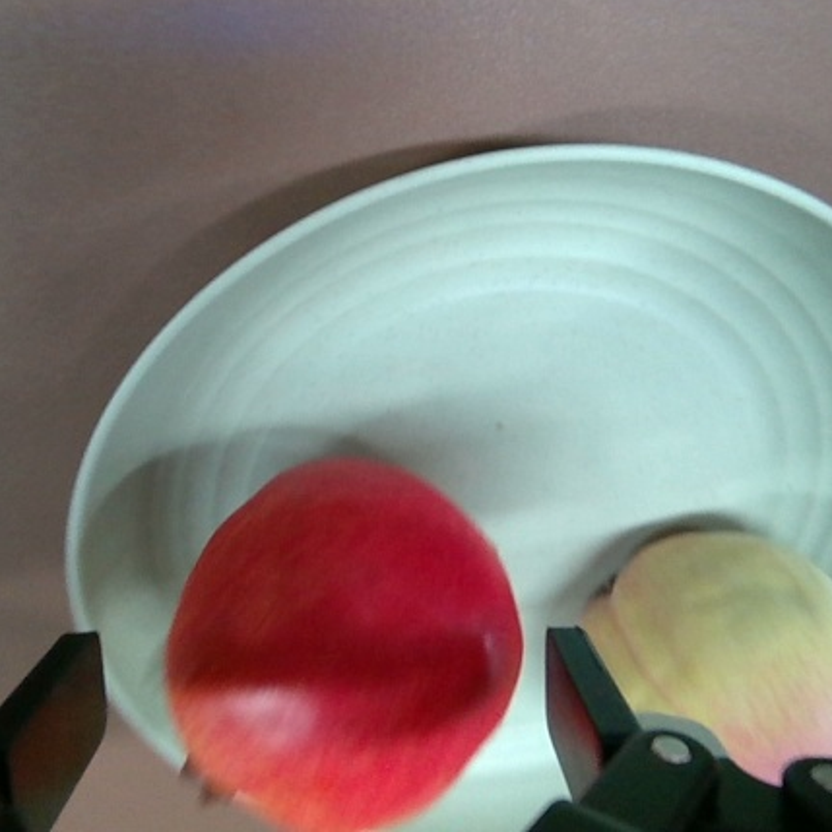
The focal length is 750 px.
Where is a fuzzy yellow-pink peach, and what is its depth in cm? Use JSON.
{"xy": [749, 650], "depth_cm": 17.3}
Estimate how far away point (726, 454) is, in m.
0.200
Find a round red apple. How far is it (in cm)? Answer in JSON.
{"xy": [342, 658], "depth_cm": 13.5}
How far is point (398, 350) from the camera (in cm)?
17.9
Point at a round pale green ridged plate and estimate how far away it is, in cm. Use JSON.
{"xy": [563, 367], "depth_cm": 18.5}
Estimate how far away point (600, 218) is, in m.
0.163
